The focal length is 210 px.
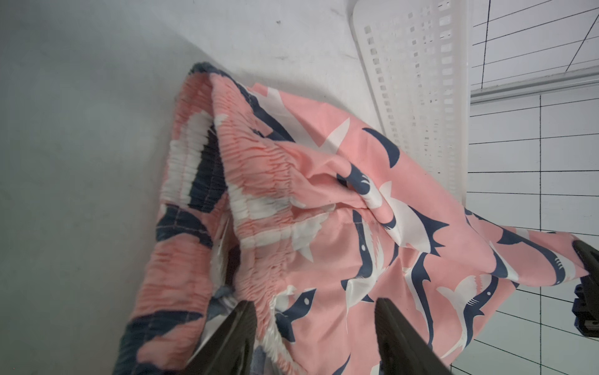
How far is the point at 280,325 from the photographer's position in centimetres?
12.9

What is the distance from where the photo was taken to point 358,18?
215 millimetres

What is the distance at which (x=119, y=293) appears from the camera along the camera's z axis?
0.269 ft

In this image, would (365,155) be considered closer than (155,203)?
No

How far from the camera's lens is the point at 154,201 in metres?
0.089

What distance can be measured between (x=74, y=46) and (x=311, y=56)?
0.144 meters

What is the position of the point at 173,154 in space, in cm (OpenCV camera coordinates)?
(-5.5, -1.3, 8.7)

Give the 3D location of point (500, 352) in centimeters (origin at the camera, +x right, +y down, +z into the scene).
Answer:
(48.3, 38.2, 51.7)

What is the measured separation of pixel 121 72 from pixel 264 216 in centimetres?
7.4

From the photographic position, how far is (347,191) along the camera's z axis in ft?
0.554

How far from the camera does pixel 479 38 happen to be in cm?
45.0

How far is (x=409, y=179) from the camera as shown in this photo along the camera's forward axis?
20.7 centimetres

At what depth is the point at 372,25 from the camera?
21.2 centimetres

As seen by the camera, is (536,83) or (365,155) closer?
(365,155)

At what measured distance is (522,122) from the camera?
566 millimetres

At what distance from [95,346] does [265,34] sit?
165 millimetres

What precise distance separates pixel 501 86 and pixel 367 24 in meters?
0.604

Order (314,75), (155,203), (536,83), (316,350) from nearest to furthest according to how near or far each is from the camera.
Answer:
1. (155,203)
2. (316,350)
3. (314,75)
4. (536,83)

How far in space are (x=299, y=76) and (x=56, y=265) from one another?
161 millimetres

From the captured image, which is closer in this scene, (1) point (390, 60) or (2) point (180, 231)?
(2) point (180, 231)

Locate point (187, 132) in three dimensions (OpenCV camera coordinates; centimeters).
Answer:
(-5.1, -2.2, 9.0)

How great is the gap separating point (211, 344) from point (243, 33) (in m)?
0.140

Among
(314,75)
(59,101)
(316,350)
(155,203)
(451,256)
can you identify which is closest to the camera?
(59,101)
